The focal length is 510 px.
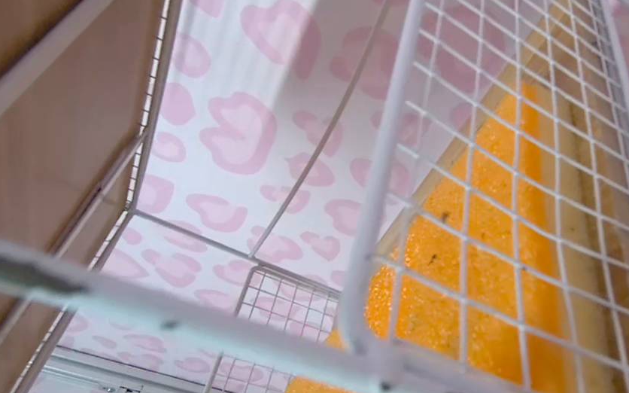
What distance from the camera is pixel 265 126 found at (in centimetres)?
49.4

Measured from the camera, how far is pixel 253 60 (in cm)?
44.6

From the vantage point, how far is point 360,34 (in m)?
0.40

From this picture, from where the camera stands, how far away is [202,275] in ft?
2.35

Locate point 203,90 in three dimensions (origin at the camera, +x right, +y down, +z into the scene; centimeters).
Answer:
(-8.8, -8.6, 48.7)

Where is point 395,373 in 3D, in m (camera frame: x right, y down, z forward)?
(0.011, 0.021, 0.064)

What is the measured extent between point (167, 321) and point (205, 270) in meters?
0.66

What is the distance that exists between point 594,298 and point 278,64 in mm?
375

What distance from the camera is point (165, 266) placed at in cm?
71.8

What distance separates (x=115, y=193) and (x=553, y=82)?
0.29 m

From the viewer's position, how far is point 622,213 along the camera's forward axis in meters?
0.11

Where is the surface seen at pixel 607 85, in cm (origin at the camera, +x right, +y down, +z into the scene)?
(9.6, -3.5, 14.9)

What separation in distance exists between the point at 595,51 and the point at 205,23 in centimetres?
33.7

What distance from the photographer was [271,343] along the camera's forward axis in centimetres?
6.1

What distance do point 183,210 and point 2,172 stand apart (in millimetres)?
440

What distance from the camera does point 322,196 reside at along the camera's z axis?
54.3 centimetres

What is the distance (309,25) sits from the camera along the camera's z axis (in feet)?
1.33
